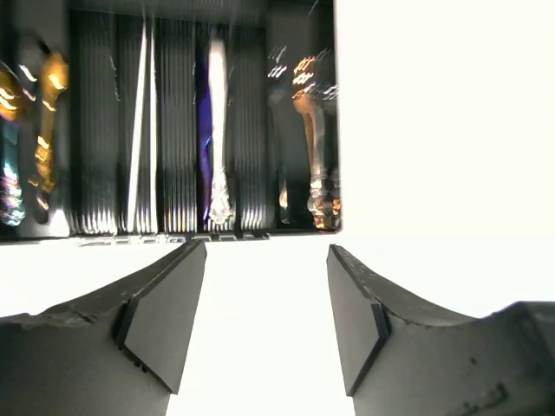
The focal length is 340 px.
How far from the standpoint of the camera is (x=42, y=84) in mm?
367

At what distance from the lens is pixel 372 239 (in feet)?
1.530

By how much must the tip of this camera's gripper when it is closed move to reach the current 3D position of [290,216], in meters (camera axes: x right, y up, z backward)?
(0.023, 0.010, -0.287)

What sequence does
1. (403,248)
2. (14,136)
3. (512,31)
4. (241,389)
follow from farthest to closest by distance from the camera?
(512,31) > (403,248) > (241,389) > (14,136)

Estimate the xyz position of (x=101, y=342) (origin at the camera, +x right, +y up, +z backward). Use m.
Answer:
(-0.034, -0.025, -0.065)

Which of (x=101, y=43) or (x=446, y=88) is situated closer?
(x=101, y=43)

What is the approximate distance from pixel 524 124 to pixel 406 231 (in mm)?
270

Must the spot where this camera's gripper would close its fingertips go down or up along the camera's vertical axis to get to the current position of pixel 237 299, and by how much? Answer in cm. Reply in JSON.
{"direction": "down", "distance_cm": 9.3}

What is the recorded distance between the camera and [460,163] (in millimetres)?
501

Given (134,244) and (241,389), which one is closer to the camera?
(134,244)

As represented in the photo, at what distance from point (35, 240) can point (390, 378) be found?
422 millimetres

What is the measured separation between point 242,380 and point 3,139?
1.265 feet

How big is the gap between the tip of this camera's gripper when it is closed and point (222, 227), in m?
0.272

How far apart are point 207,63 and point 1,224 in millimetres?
291

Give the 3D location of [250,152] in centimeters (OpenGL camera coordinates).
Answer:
(-3.4, 7.3, -42.6)

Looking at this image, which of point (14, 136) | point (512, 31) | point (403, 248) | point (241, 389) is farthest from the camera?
point (512, 31)

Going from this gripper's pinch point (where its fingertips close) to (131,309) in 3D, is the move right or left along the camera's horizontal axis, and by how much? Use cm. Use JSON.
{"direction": "left", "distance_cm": 2.8}

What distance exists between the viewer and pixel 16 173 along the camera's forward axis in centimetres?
36.6

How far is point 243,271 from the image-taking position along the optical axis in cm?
42.5

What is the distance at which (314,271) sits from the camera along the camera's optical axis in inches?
17.58

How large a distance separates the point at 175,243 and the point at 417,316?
368 mm

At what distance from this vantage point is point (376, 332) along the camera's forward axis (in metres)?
0.074

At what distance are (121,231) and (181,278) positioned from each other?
0.307 meters

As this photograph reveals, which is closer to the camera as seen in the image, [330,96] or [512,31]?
[330,96]

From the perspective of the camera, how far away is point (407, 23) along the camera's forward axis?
1.589ft

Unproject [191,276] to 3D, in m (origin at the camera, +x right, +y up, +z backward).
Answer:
(-0.033, -0.025, -0.130)

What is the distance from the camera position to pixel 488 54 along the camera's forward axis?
516 mm
